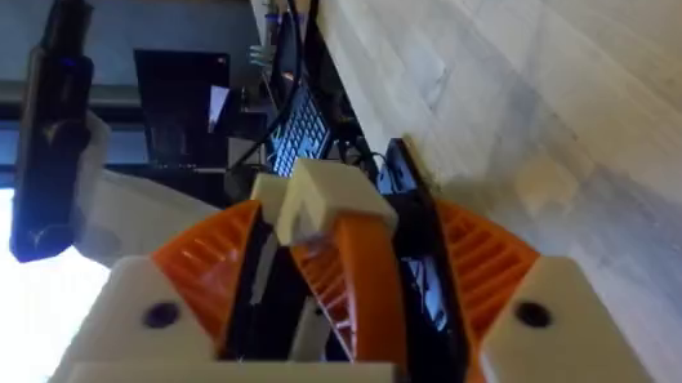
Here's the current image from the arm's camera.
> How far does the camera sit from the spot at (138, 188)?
It's about 268 mm away.
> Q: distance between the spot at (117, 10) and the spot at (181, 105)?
About 1373 mm.
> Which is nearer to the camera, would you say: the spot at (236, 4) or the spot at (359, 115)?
It's the spot at (359, 115).
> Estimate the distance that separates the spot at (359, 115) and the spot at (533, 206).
That's roughly 359 mm.
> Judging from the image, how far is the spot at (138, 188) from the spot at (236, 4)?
About 3145 mm.
